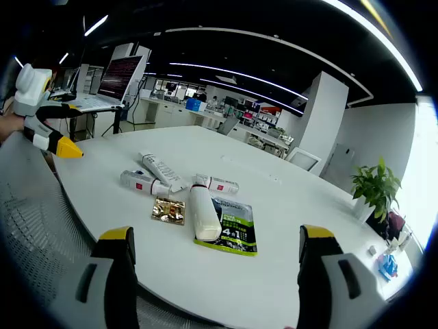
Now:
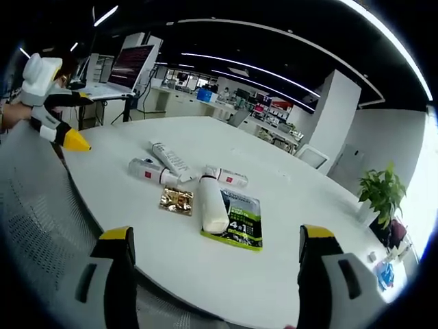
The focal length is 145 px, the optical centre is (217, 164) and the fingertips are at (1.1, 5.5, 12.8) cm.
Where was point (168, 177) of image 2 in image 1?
[159, 187]
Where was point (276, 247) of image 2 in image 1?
[272, 251]
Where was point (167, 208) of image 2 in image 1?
[159, 219]
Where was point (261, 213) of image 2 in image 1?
[253, 219]
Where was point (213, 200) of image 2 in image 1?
[205, 209]
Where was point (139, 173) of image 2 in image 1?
[131, 185]
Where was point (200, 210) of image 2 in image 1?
[192, 219]
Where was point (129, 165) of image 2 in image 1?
[120, 177]
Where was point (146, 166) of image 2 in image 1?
[137, 177]
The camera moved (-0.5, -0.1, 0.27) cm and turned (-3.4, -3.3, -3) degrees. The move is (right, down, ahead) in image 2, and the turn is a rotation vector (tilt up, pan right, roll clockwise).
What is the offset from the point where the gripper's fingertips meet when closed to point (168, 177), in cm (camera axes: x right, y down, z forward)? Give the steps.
Match in image 1: (159, 187)
Lens distortion: small
Corrected for the turn = (159, 187) rotated by (3.4, 3.3, 3) degrees = (168, 175)
Disparity in y = 175 - 177 = -2 px, too small to triangulate
Depth ≈ 29.3 cm
Right of the camera ≈ -10.3 cm
Down from the camera ≈ 2.7 cm
From the fingertips = (right, down, depth) - fingertips = (-10.3, 2.7, 29.3) - (1.1, 5.5, 12.8) = (-11.4, -2.8, 16.5) cm
Between the fingers? no
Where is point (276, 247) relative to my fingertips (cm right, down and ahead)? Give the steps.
Match in image 1: (272, 251)
Lens distortion: too large to triangulate
Depth ≈ 23.7 cm
Right of the camera ≈ 11.9 cm
Down from the camera ≈ 16.7 cm
From the fingertips = (right, down, depth) - fingertips = (11.9, 16.7, 23.7) - (1.1, 5.5, 12.8) = (10.8, 11.2, 10.9) cm
Between the fingers? no
